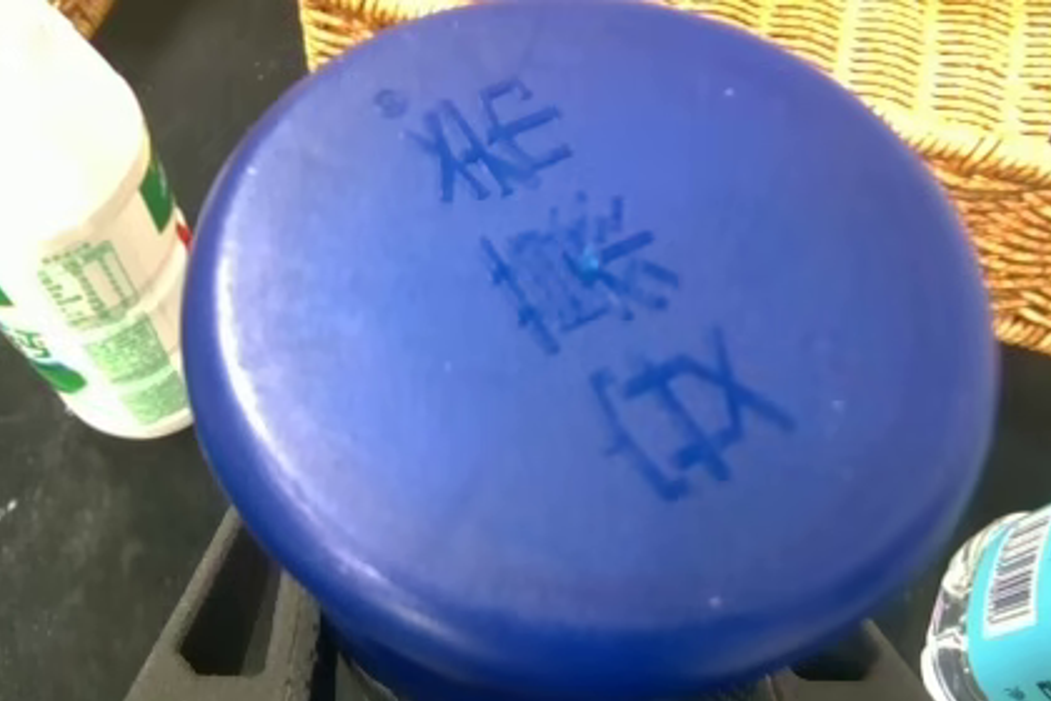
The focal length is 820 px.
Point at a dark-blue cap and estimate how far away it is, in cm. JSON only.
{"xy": [591, 341], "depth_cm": 5.9}
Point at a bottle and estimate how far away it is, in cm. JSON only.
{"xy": [18, 176], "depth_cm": 13.8}
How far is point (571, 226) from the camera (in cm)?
6.2
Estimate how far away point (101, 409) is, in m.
0.212
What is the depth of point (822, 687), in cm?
8.8
